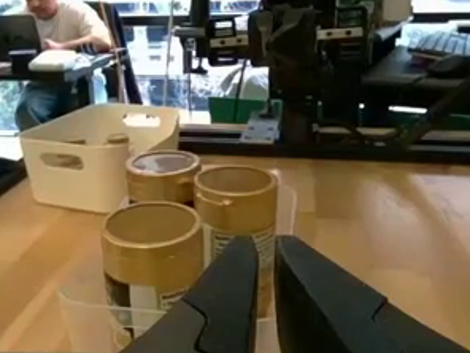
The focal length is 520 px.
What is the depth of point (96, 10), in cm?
283.3
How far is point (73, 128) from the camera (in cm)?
71.1
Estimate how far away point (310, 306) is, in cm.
7.5
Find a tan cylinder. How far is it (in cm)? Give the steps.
Location: (159, 170)
Endpoints: (127, 175), (193, 179)
Size in the image = √((193 − 127)² + (179 − 175)²) = 66 px
Actual size ≈ 5.1 cm
Distance from the camera = focal length × actual size / size in the image = 520 × 5.1 / 66 = 40.2 cm
